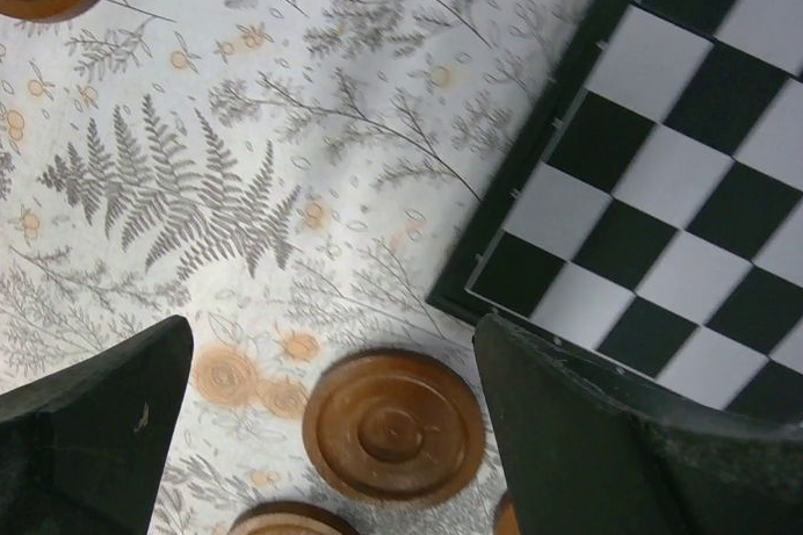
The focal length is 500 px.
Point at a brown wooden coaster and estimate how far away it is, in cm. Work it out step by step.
Position in the image: (393, 424)
Edge pixels: (304, 417), (484, 437)
Size in the image = √((484 − 304)² + (437 − 417)²) = 181 px
Physical size ≈ 10.7 cm
Distance from the camera = focal length × physical size / size in the image = 500 × 10.7 / 181 = 29.6 cm
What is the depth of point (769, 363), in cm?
24.1
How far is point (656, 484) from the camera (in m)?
0.07
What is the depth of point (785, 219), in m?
0.22
